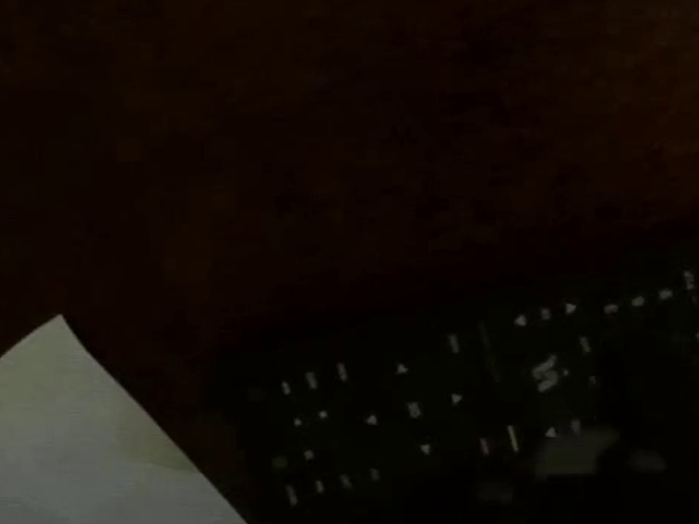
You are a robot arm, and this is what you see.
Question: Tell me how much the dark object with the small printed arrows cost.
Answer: Can't tell from the photo.

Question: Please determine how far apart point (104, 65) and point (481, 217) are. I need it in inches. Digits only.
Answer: 4.5

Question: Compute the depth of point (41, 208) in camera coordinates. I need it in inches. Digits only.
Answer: 12.9

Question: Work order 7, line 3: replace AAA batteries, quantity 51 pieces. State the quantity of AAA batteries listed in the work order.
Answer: 51 pieces

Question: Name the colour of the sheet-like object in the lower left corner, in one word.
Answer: Grey

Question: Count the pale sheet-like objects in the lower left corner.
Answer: Just one.

